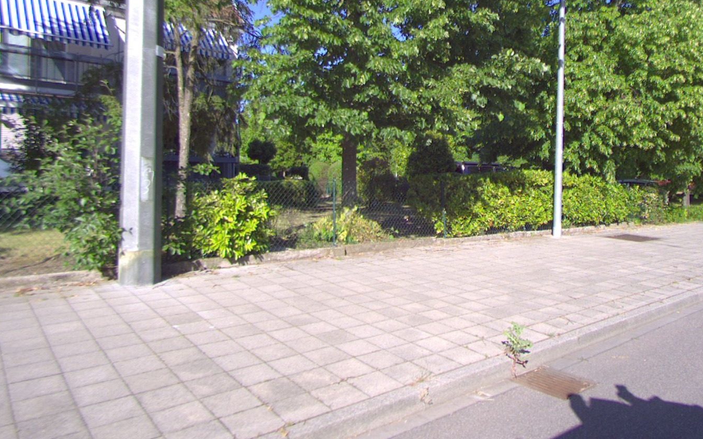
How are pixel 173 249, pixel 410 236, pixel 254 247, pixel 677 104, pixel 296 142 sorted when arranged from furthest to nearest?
pixel 677 104, pixel 410 236, pixel 296 142, pixel 254 247, pixel 173 249

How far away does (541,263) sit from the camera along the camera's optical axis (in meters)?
7.86

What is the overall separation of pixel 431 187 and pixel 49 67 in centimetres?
1219

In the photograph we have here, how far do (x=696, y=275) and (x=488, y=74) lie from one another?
13.8ft

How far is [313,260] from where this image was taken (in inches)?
304

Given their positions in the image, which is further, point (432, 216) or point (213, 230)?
point (432, 216)

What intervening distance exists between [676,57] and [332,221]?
9.18 m

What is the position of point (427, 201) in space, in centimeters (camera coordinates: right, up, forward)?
(145, 32, 980)

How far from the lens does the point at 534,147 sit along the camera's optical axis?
13189 mm

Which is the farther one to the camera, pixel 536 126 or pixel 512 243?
pixel 536 126

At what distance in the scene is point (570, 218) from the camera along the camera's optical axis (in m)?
12.4

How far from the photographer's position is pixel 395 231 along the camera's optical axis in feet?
35.4

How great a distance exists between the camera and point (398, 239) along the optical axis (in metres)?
9.12

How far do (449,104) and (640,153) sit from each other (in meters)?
8.52

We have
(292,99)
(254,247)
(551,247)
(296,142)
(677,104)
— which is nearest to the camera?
(292,99)

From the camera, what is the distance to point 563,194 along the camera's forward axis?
11511mm

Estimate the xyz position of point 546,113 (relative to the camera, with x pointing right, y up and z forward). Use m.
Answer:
(4.76, 2.49, 12.22)

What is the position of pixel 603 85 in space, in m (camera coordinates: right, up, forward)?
(6.03, 3.08, 11.84)

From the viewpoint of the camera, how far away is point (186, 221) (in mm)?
7055

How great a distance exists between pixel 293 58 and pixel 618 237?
809 cm

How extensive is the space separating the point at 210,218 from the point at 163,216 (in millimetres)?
569

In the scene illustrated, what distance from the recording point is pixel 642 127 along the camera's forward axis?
1174cm

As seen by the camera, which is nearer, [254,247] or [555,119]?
[254,247]
